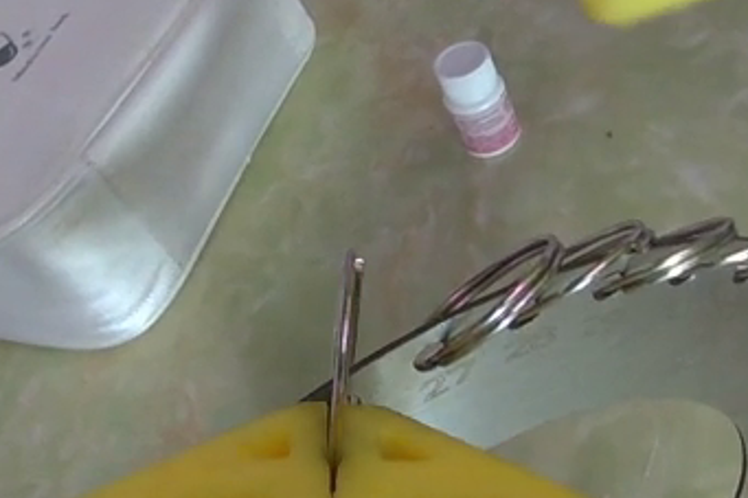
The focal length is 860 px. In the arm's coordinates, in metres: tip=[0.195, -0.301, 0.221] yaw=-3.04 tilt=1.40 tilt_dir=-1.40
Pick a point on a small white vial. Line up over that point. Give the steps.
Small white vial: at (477, 97)
Where the gripper would land: below the image
Error right in the image: about -0.004 m
Error up in the image: about 0.251 m
Image right, in the arm's axes = (cos(yaw), sin(yaw)) = (cos(-3.04), sin(-3.04)) = (-0.995, -0.101)
Image up, in the arm's axes = (-sin(yaw), cos(yaw)) = (0.101, -0.995)
Move = error right * image right + error up * image up = -0.004 * (-0.995, -0.101) + 0.251 * (0.101, -0.995) = (0.029, -0.249) m
Target = tip + move = (0.195, -0.301) + (0.029, -0.249) = (0.224, -0.550) m
Length of the move = sqrt(0.029^2 + (-0.249)^2) = 0.251 m
Already lined up (within 0.02 m)? 0.251 >= 0.02, so no
